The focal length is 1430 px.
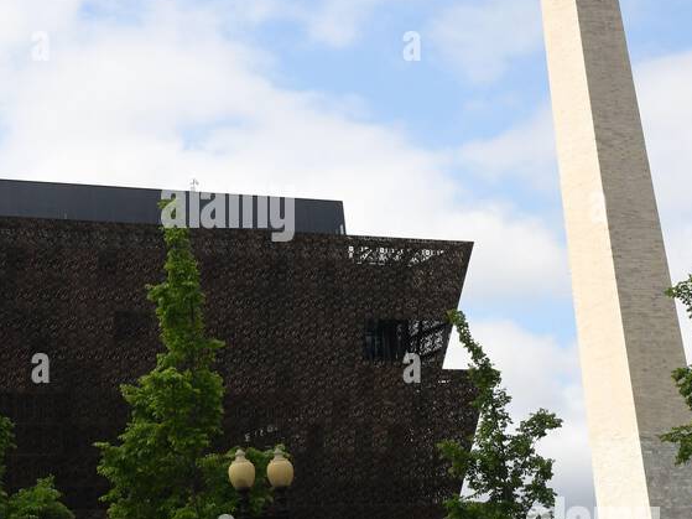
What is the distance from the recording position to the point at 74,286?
5695 cm

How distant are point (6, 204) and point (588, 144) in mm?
26947

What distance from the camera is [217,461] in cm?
3098

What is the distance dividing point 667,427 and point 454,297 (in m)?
11.4

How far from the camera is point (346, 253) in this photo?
6140 centimetres

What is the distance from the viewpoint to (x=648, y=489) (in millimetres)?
55690

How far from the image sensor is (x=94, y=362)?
5697cm

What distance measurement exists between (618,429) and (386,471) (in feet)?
33.1

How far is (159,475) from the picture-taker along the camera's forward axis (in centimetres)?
3086

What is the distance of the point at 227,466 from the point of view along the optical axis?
3120 cm

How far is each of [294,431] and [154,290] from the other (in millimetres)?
27248

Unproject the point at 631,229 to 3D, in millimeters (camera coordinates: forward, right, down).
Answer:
(57058, 11117, -1156)

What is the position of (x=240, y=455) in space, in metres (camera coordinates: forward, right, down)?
(21.83, -1.61, 2.99)

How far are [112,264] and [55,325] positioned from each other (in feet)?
11.2

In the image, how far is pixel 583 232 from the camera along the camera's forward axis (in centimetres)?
5782

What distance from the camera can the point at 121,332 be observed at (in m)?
57.5

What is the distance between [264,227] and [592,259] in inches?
557

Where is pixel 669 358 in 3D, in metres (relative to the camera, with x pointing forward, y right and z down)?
(56.36, 12.39, 3.82)
